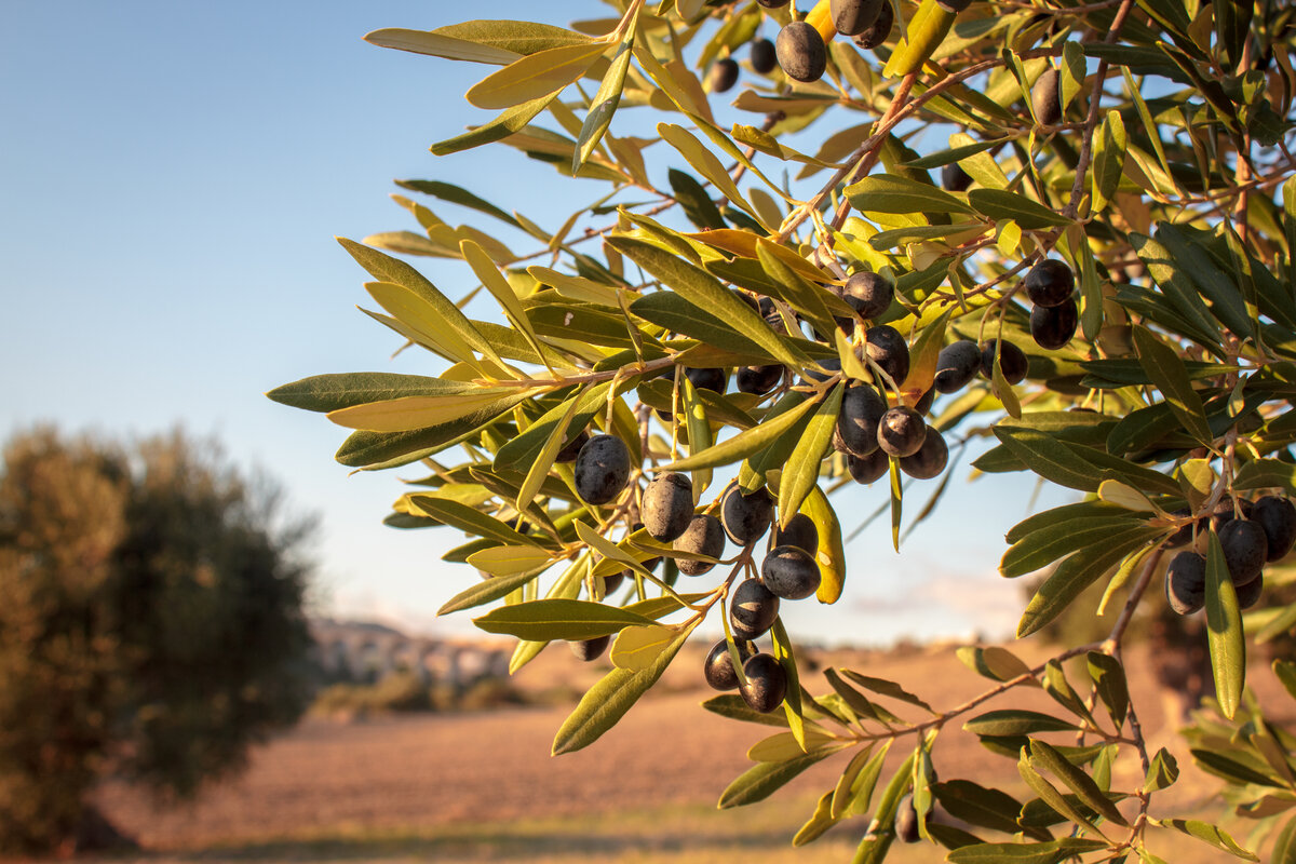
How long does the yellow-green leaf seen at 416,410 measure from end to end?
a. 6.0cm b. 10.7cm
a
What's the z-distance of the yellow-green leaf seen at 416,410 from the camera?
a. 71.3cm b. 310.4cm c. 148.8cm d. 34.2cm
d
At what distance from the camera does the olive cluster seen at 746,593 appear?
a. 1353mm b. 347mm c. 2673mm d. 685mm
b
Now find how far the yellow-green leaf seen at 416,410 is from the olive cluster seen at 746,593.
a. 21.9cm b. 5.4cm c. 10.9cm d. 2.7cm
c
